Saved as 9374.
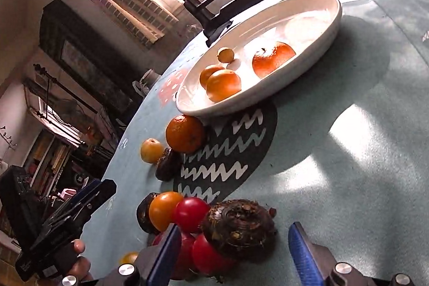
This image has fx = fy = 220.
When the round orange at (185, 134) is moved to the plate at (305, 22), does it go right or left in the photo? right
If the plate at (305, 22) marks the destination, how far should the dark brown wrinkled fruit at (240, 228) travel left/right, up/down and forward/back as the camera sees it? right by 3.7 in; up by 9.4 in; forward by 4.6 in
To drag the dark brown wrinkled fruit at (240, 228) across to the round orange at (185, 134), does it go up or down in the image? up
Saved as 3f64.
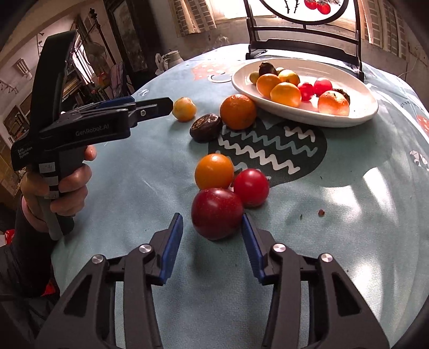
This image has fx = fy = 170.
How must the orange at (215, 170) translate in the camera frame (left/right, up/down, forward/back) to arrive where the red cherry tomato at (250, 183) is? right by 1.1 in; down by 0.4 in; back by 0.4 in
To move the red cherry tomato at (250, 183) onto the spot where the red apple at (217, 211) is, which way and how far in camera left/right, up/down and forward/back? left by 1.1 in; down by 0.7 in; back by 0.7 in
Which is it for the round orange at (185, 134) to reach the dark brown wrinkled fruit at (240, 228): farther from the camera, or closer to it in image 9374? closer
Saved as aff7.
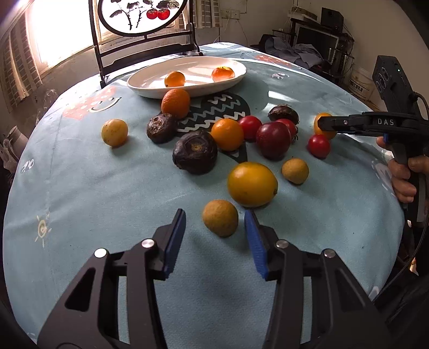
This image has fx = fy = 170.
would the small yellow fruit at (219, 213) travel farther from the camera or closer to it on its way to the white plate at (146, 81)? farther
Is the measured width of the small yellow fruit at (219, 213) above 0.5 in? yes
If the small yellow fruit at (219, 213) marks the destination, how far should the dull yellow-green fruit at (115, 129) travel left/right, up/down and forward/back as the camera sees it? right by 5.2 in; down by 3.3 in; back by 2.6 in
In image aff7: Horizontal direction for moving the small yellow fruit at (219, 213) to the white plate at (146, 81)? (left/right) left
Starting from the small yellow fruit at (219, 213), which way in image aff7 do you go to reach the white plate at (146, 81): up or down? up
